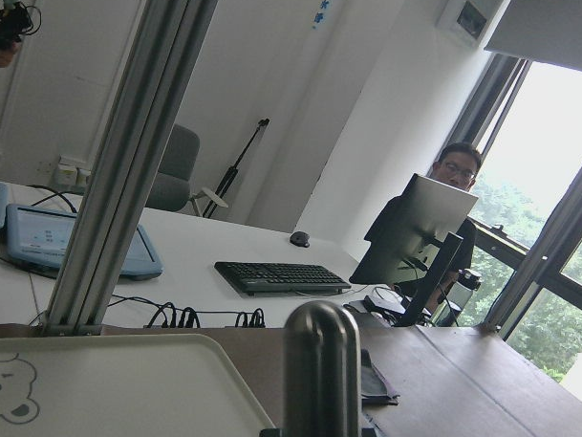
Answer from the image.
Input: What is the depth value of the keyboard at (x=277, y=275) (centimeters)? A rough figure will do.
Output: 123
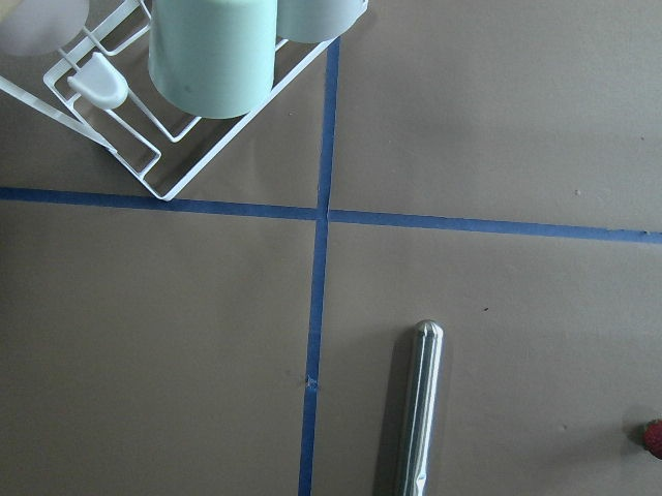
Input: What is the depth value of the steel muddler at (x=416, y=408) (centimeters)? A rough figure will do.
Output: 37
